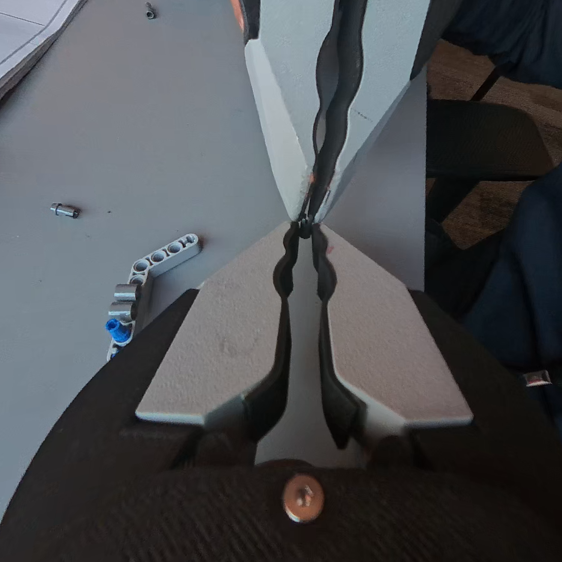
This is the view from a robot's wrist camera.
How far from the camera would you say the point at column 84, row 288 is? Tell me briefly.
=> About 15.9 centimetres.
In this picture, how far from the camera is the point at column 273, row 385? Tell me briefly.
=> 7.3 centimetres from the camera.
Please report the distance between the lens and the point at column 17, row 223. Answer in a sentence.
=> I'd say 16.5 centimetres.
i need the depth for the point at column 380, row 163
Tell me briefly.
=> Maybe 20.7 centimetres.
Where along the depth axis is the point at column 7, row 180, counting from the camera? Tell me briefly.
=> 17.1 centimetres.
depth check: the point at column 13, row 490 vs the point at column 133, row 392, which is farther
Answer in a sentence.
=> The point at column 13, row 490 lies farther out.
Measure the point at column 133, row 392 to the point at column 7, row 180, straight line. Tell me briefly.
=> Just about 15.7 centimetres.
